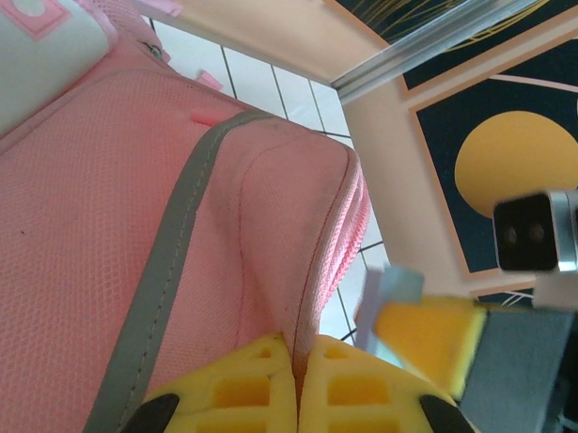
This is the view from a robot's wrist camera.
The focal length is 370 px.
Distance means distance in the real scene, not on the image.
Prompt: distance the spot at pixel (x=134, y=76) and the spot at pixel (x=254, y=374)
Response: 17 centimetres

Prompt: Estimate the distance from the camera to the spot at pixel (x=254, y=374).
Response: 7 centimetres

Prompt: What's the depth of the spot at pixel (x=295, y=380) in this frame?
Response: 7 centimetres

